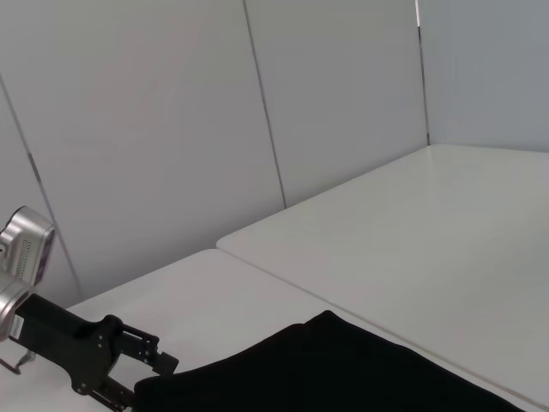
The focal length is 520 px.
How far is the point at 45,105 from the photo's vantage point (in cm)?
76.1

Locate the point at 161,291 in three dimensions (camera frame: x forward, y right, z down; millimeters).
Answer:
(770, -174, 124)

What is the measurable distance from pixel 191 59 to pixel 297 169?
11.47 inches

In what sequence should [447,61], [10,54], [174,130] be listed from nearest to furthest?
[10,54] < [174,130] < [447,61]

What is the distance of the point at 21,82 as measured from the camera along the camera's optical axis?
738 millimetres

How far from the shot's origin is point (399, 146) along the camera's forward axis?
44.59 inches

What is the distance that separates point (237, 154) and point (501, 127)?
522 mm

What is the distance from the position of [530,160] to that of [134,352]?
31.22 inches

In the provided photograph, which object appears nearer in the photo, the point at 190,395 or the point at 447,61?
the point at 190,395

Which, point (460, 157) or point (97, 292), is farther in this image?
point (460, 157)

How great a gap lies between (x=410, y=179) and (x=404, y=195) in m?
0.08

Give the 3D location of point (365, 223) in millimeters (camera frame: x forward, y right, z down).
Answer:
(848, 141, 26)

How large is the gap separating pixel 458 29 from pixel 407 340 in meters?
0.70

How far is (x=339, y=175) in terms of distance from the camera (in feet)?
3.50

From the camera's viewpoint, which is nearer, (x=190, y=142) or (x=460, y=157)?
(x=190, y=142)

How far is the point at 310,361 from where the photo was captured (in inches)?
21.08

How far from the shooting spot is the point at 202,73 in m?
0.86

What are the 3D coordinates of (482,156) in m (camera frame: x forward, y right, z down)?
(1.040, 0.403, -0.101)

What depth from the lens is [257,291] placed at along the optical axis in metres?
0.71

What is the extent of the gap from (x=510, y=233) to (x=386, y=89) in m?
0.46

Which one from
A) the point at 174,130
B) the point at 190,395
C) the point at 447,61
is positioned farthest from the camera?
the point at 447,61

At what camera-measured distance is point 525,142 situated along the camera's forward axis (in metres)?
1.00

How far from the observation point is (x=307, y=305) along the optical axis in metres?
0.65
